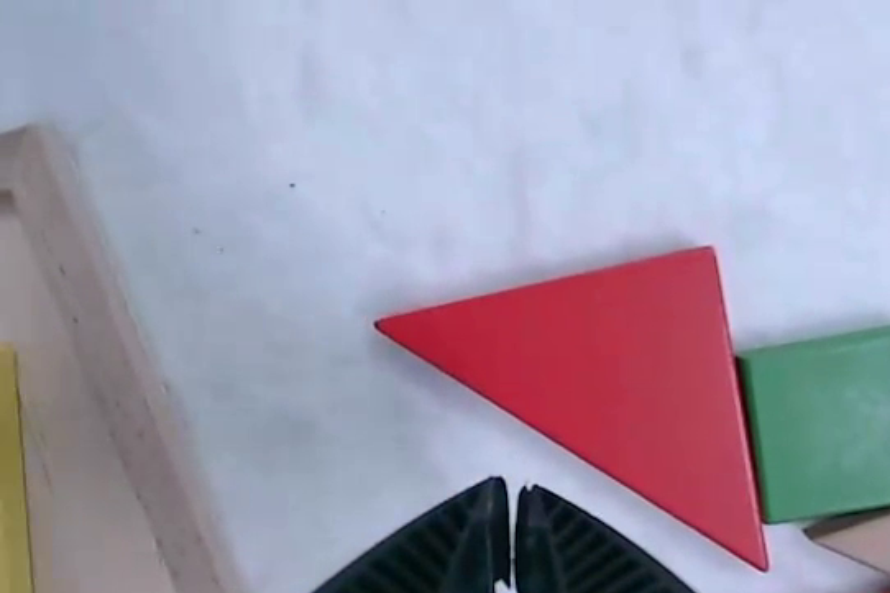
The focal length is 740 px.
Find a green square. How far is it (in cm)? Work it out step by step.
Pixel: (838, 421)
Opposite edges: (830, 335), (858, 511)
Apparent size = sqrt((858 - 830)^2 + (511 - 335)^2) = 178 px
True size: about 3.8 cm
Depth = focal length * true size / apparent size = 740 * 3.8 / 178 = 15.8 cm
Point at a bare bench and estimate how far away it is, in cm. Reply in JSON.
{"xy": [495, 99], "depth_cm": 15.5}
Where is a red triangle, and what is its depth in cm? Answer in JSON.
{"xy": [608, 370], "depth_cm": 15.8}
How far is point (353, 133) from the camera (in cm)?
15.8
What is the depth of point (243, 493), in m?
0.175
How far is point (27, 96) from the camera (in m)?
0.160
